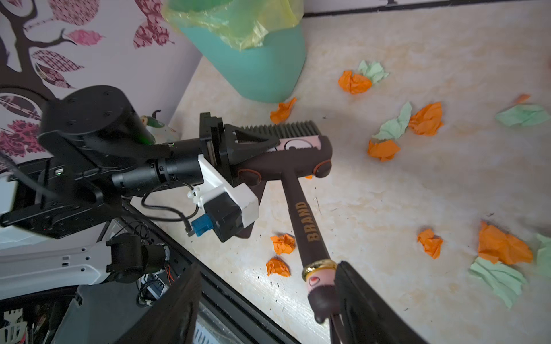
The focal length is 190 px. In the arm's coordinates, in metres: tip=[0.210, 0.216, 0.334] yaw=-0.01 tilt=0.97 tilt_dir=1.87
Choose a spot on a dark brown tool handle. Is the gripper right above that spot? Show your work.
Dark brown tool handle: at (324, 304)
Where the gripper would land: (301, 268)
Offset right in the picture ≈ 0.016 m
Offset up in the picture ≈ -0.020 m
Picture right, in the arm's axes = (cos(yaw), sin(yaw)) = (cos(-0.01), sin(-0.01)) = (1.000, -0.010)
Picture up, in the arm's axes = (-sin(yaw), cos(yaw)) = (0.010, 1.000)
Move = offset right × picture right + offset up × picture up = 0.016 × (1.000, -0.010) + (-0.020) × (0.010, 1.000) = (0.016, -0.020) m
Target = tip + move = (0.210, 0.216) + (0.016, -0.020) = (0.226, 0.196) m
Length of the move = √(0.016² + (-0.020)²) = 0.026 m
Lined up (within 0.02 m)? 0.026 ≥ 0.02, so no
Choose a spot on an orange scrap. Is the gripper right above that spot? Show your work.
Orange scrap: at (276, 267)
Where the gripper would land: (301, 268)
Offset right in the picture ≈ -0.112 m
Offset up in the picture ≈ -0.006 m
Picture right, in the arm's axes = (cos(yaw), sin(yaw)) = (cos(-0.01), sin(-0.01)) = (1.000, -0.010)
Picture up, in the arm's axes = (-sin(yaw), cos(yaw)) = (0.010, 1.000)
Move = offset right × picture right + offset up × picture up = -0.112 × (1.000, -0.010) + (-0.006) × (0.010, 1.000) = (-0.112, -0.005) m
Target = tip + move = (0.210, 0.216) + (-0.112, -0.005) = (0.098, 0.211) m
Length of the move = √((-0.112)² + (-0.005)²) = 0.112 m
Lined up (within 0.02 m)? 0.112 ≥ 0.02, so no
